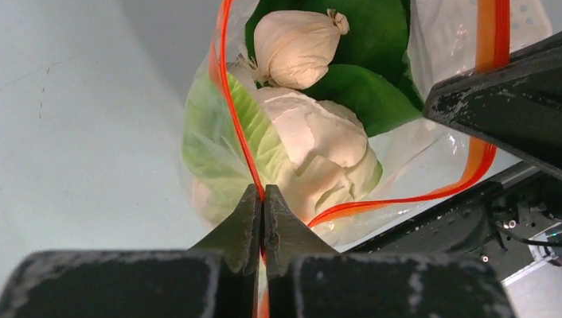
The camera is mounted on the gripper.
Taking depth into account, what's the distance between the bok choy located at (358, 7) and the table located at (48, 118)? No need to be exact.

Close to 31 cm.

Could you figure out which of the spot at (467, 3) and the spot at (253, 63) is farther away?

It would be the spot at (467, 3).

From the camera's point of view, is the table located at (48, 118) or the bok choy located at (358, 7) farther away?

The table is farther.

